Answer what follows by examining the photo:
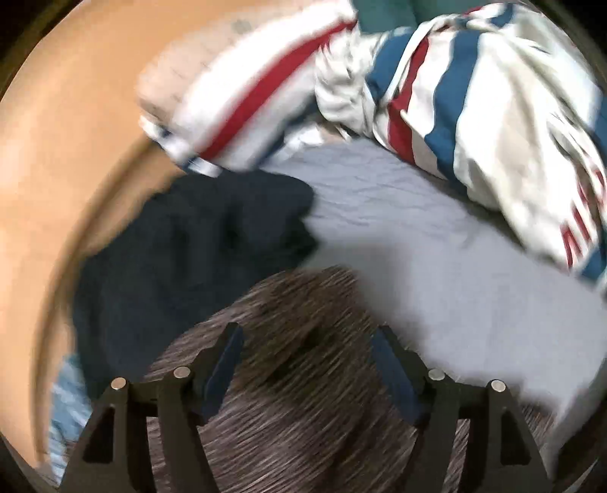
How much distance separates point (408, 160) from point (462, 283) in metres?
0.168

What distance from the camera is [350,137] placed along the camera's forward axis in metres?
0.316

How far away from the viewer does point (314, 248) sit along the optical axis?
24.0 centimetres

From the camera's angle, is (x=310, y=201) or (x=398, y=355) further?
(x=310, y=201)

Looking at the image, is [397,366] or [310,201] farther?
[310,201]

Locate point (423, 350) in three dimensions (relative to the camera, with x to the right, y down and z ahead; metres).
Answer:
(0.100, 0.077, 0.164)

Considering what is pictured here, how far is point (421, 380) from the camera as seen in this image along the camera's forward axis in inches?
2.64

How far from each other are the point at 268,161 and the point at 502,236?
336mm

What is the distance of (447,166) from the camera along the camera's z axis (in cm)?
19.3

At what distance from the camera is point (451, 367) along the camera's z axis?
0.489 feet

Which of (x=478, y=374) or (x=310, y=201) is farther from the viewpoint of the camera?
(x=310, y=201)

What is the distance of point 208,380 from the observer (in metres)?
0.067

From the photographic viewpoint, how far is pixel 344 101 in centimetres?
26.9

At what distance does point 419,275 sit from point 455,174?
0.112 metres

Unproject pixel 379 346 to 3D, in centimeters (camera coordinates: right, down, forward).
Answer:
(3.5, 4.0, 9.8)

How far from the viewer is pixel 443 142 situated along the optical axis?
0.597 ft

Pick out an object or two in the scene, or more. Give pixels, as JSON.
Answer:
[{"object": "pale grey cloth", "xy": [417, 235]}]

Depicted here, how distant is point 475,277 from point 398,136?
18.6 centimetres
